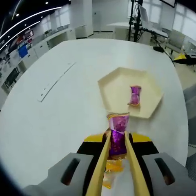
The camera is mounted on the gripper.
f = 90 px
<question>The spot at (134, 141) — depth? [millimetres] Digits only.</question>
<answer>77</answer>
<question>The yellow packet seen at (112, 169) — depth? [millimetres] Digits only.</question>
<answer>145</answer>
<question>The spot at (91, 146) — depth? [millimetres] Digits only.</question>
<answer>77</answer>
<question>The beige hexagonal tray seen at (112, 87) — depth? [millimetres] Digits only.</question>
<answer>298</answer>
